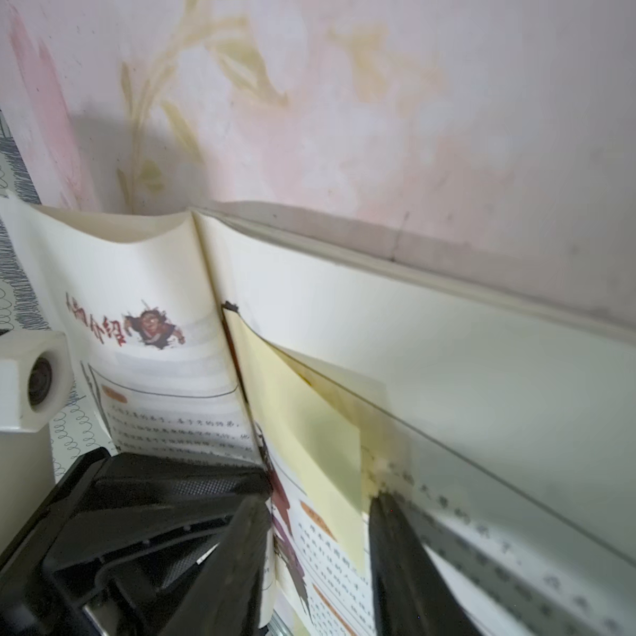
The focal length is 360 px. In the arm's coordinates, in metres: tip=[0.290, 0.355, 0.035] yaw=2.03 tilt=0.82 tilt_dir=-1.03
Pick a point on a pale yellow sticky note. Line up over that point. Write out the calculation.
Pale yellow sticky note: pixel (316, 440)
Going straight down, the gripper lands at: (360, 473)
Offset right in the image ≈ -0.018 m
Offset up in the image ≈ 0.000 m
Image right, in the arm's axes = (cos(yaw), sin(yaw)) = (cos(2.03), sin(2.03)) = (-0.443, 0.896)
Image up, in the arm's axes = (-sin(yaw), cos(yaw)) = (-0.896, -0.443)
Move = offset right · image right + offset up · image up = -0.018 · (-0.443, 0.896) + 0.000 · (-0.896, -0.443) = (0.008, -0.016) m
New position = tip + move = (0.290, 0.355) + (0.008, -0.016) = (0.298, 0.339) m
Length of the move = √(0.008² + (-0.016)²) = 0.018 m
Lined up already (within 0.02 m)? 0.018 < 0.02, so yes
